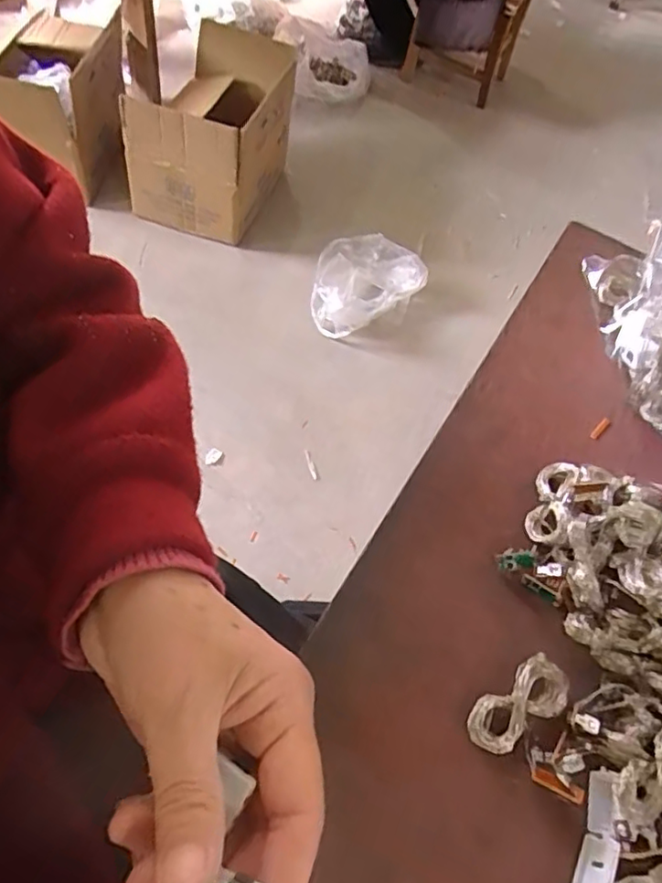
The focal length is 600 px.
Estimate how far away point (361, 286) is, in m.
1.375
